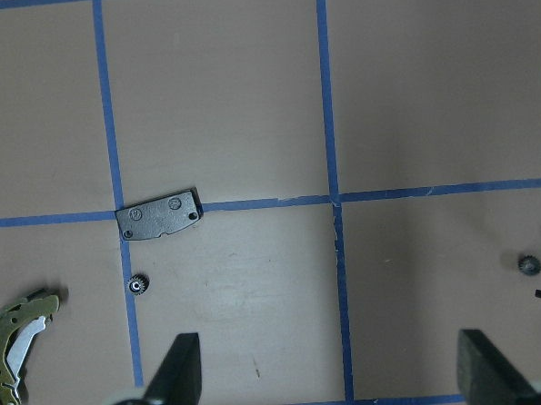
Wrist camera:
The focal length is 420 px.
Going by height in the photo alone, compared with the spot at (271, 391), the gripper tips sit higher.
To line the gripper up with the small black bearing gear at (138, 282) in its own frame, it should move 0.18 m left and 0.08 m down.
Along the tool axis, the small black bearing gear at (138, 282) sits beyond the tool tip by 0.30 m.
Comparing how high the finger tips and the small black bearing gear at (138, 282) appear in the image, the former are lower.
